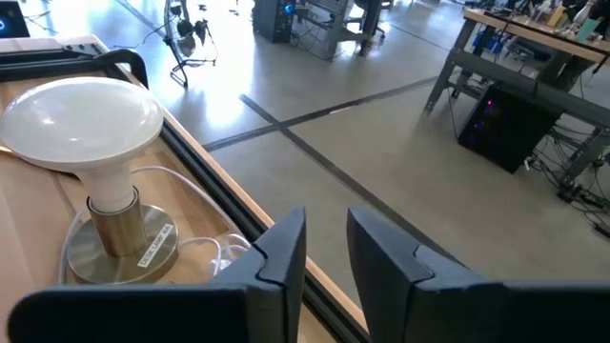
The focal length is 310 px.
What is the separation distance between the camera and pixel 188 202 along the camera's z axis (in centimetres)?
38.0

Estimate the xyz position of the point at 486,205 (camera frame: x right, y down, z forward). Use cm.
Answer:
(111.7, 21.8, 187.6)

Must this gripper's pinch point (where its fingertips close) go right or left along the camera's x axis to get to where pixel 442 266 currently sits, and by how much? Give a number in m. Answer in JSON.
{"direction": "right", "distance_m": 0.018}

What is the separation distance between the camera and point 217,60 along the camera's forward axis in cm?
274.8

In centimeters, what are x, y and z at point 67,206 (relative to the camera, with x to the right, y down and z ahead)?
(-26.4, 4.1, 34.3)

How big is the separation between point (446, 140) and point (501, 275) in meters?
1.190

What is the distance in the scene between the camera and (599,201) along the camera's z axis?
208.9 cm

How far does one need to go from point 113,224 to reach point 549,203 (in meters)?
2.492

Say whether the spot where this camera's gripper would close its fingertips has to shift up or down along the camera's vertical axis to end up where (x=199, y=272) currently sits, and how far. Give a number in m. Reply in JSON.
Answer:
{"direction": "down", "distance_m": 0.086}

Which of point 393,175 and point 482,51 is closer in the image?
point 393,175

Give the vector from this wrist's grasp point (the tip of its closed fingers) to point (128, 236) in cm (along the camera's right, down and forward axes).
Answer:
(-17.0, 4.3, 17.2)

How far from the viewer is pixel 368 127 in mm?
2332

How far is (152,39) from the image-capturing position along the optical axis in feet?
9.399

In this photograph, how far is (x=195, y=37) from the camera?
7.814 ft

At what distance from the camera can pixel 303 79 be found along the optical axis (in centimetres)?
277.2

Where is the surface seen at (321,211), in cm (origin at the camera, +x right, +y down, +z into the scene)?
(9.3, 21.3, 156.4)

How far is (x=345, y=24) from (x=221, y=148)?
2189mm

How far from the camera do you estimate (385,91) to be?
9.520 feet

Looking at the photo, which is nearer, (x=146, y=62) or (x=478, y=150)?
(x=478, y=150)

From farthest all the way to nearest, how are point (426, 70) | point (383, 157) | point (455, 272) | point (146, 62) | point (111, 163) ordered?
point (426, 70)
point (146, 62)
point (383, 157)
point (111, 163)
point (455, 272)

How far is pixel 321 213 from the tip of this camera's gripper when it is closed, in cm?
145.9

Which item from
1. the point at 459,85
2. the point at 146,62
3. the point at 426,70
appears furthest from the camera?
the point at 426,70

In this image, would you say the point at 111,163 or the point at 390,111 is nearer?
the point at 111,163

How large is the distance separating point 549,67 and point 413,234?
156.0 cm

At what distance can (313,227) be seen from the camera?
4.841 feet

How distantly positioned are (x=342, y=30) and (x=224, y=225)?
3260 millimetres

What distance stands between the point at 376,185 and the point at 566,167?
158.7 cm
